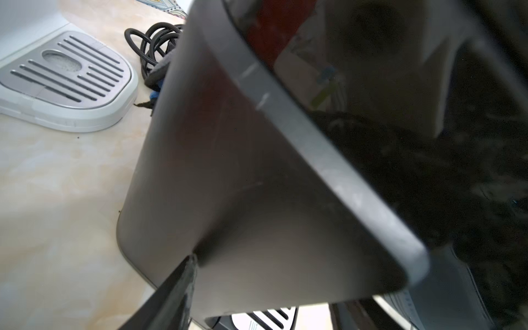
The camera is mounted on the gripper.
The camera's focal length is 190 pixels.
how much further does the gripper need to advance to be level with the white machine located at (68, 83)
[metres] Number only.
0.124

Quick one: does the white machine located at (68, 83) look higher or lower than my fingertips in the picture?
higher

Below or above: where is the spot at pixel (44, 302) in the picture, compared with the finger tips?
below

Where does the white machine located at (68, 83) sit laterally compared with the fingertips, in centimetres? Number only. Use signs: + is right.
-18.2

